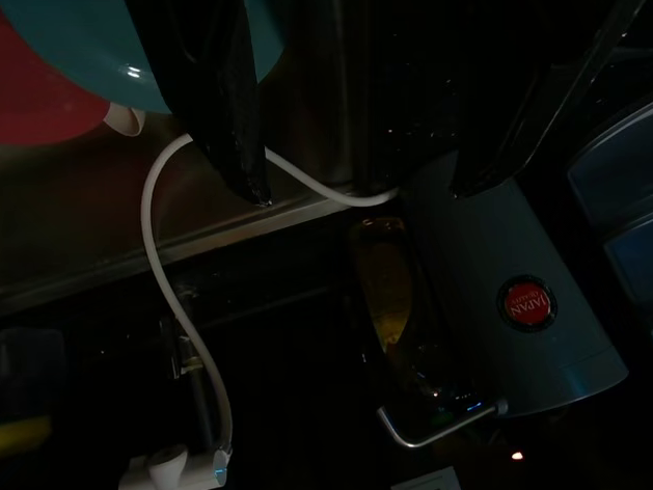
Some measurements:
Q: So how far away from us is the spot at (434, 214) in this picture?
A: Approximately 39.3 cm
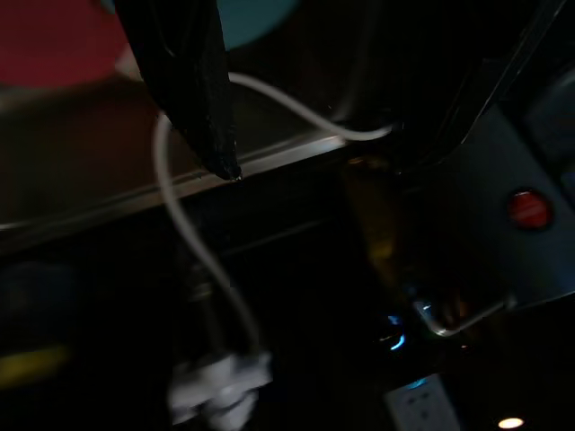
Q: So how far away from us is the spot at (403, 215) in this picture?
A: Approximately 50.6 cm
